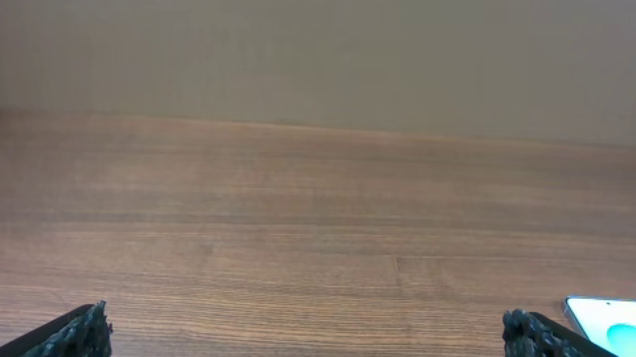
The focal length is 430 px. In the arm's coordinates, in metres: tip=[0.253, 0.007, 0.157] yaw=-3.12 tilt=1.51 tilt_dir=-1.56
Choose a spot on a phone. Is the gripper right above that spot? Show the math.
Phone: pixel (623, 324)
Where the gripper would land: below the image
Gap right in the image ≈ 0.243 m
Gap up in the image ≈ 0.159 m
Image right, in the arm's axes = (cos(yaw), sin(yaw)) = (cos(-3.12), sin(-3.12)) = (-1.000, -0.022)
Image up, in the arm's axes = (-sin(yaw), cos(yaw)) = (0.022, -1.000)
Move = gap right · image right + gap up · image up = 0.243 · (-1.000, -0.022) + 0.159 · (0.022, -1.000) = (-0.240, -0.164) m
Goal = tip + move = (0.253, 0.007) + (-0.240, -0.164) = (0.013, -0.157) m
Distance to move = √((-0.240)² + (-0.164)²) = 0.291 m
Lined up (within 0.02 m)? 0.291 ≥ 0.02, so no
